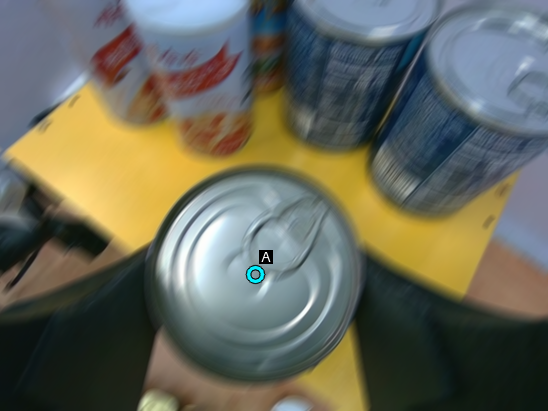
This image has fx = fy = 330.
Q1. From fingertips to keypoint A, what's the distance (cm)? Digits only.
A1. 4.3

